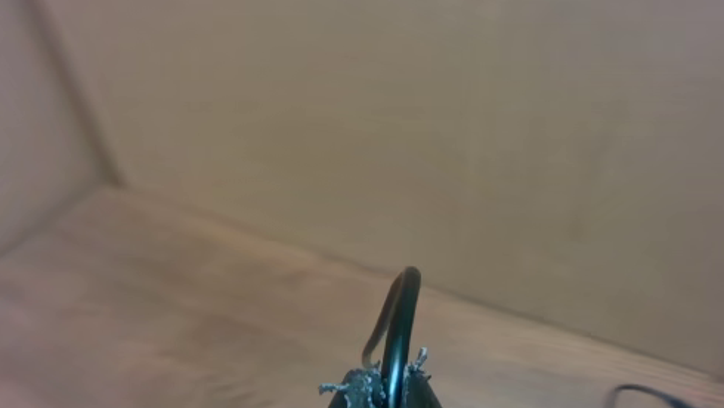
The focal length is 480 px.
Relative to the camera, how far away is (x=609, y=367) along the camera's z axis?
605 millimetres

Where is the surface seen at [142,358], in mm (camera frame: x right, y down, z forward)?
(-305, 217, 685)

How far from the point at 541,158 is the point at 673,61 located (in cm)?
15.8

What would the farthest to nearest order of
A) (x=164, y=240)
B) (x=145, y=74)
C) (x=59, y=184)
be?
(x=59, y=184) → (x=164, y=240) → (x=145, y=74)

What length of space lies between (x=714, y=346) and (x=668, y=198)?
239 mm

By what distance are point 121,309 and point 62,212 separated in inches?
12.09

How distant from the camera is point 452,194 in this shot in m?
0.607

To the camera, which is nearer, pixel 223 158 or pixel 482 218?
pixel 482 218

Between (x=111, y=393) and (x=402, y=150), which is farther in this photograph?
(x=111, y=393)

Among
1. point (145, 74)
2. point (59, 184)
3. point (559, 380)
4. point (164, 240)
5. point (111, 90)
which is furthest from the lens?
point (59, 184)

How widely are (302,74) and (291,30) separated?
0.177 feet

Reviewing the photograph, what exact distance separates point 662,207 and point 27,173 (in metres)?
0.974

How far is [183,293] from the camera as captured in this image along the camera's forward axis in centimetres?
76.9

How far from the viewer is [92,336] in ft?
2.361

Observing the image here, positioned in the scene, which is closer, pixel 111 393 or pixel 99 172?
pixel 111 393

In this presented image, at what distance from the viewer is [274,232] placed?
84.3cm

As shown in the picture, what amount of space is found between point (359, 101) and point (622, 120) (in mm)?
293

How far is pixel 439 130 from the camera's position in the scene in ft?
1.834

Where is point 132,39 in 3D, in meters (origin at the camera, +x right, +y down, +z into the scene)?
(-0.322, -0.232, 0.707)

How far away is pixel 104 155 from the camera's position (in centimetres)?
94.0

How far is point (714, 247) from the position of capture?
48.6cm

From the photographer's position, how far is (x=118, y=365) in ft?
2.224

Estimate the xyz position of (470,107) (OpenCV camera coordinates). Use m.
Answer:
(0.120, -0.106, 0.522)
